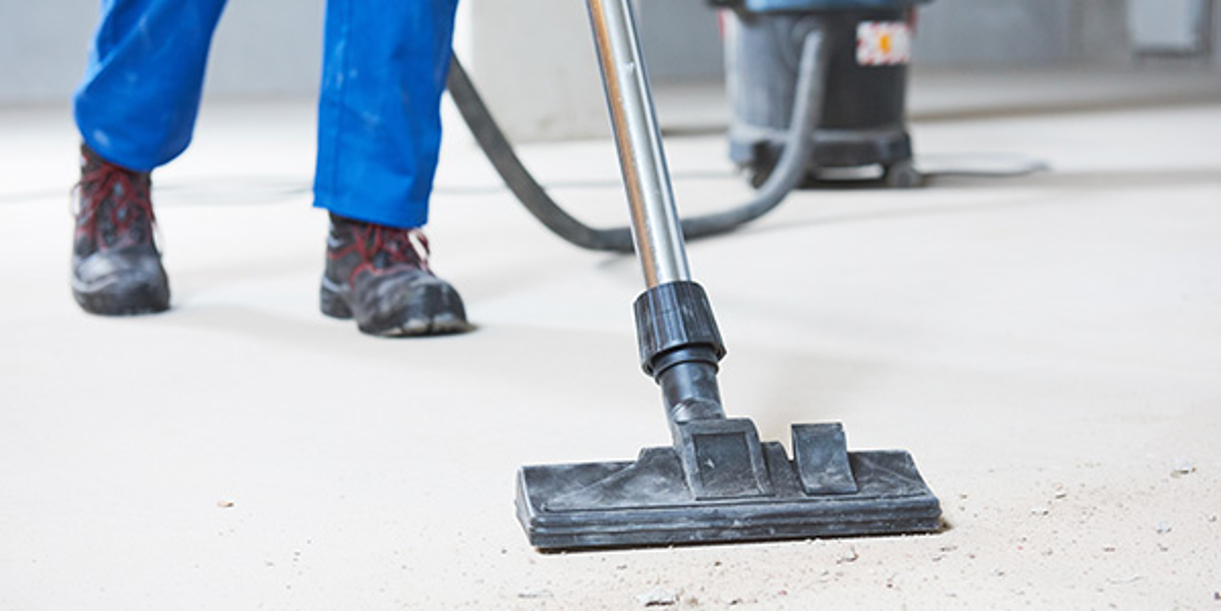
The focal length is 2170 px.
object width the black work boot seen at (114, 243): 0.1 m.
